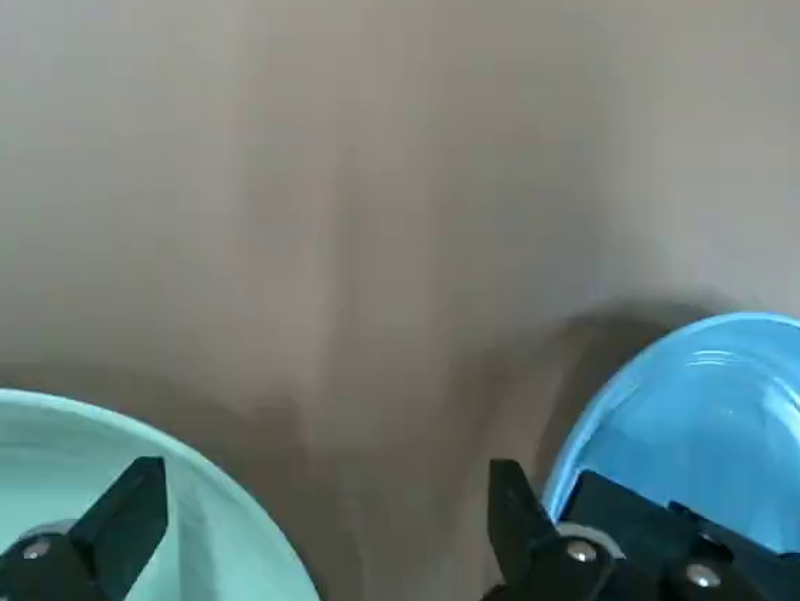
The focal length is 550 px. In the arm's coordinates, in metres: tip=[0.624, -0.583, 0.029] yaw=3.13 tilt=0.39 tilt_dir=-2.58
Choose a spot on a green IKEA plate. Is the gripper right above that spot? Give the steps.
Green IKEA plate: at (4, 464)
Spot straight below the gripper: (311, 448)
Offset right in the image ≈ -0.086 m
Offset up in the image ≈ 0.003 m
Image right, in the arm's axes = (cos(yaw), sin(yaw)) = (cos(3.13), sin(3.13)) = (-1.000, 0.012)
Image up, in the arm's axes = (-sin(yaw), cos(yaw)) = (-0.012, -1.000)
Move = offset right × image right + offset up × image up = -0.086 × (-1.000, 0.012) + 0.003 × (-0.012, -1.000) = (0.086, -0.004) m
New position = tip + move = (0.624, -0.583) + (0.086, -0.004) = (0.710, -0.587) m
Length of the move = √(0.086² + (-0.004)²) = 0.086 m
Lined up (within 0.02 m)? 0.086 ≥ 0.02, so no
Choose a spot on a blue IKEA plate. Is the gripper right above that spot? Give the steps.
Blue IKEA plate: at (700, 425)
Spot straight below the gripper: (311, 448)
Offset right in the image ≈ 0.158 m
Offset up in the image ≈ 0.000 m
Image right, in the arm's axes = (cos(yaw), sin(yaw)) = (cos(3.13), sin(3.13)) = (-1.000, 0.012)
Image up, in the arm's axes = (-sin(yaw), cos(yaw)) = (-0.012, -1.000)
Move = offset right × image right + offset up × image up = 0.158 × (-1.000, 0.012) + 0.000 × (-0.012, -1.000) = (-0.158, 0.002) m
New position = tip + move = (0.624, -0.583) + (-0.158, 0.002) = (0.466, -0.581) m
Length of the move = √((-0.158)² + 0.002²) = 0.158 m
Lined up (within 0.02 m)? 0.158 ≥ 0.02, so no
